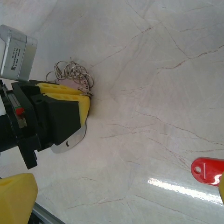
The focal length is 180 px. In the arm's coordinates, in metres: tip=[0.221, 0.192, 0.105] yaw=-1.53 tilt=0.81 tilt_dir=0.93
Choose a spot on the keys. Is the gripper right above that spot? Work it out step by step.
Keys: pixel (217, 170)
Going straight down, the gripper lands at: (193, 151)
Gap right in the image ≈ 0.020 m
Gap up in the image ≈ -0.014 m
Image right, in the arm's axes = (cos(yaw), sin(yaw)) = (cos(-1.53), sin(-1.53)) = (0.041, -0.999)
Image up, in the arm's axes = (-sin(yaw), cos(yaw)) = (0.999, 0.041)
Move = gap right * image right + gap up * image up = 0.020 * (0.041, -0.999) + (-0.014) * (0.999, 0.041) = (-0.013, -0.021) m
New position = tip + move = (0.221, 0.192) + (-0.013, -0.021) = (0.208, 0.171) m
Distance to move = sqrt((-0.013)^2 + (-0.021)^2) = 0.025 m
Lined up (within 0.02 m)? 0.025 >= 0.02, so no
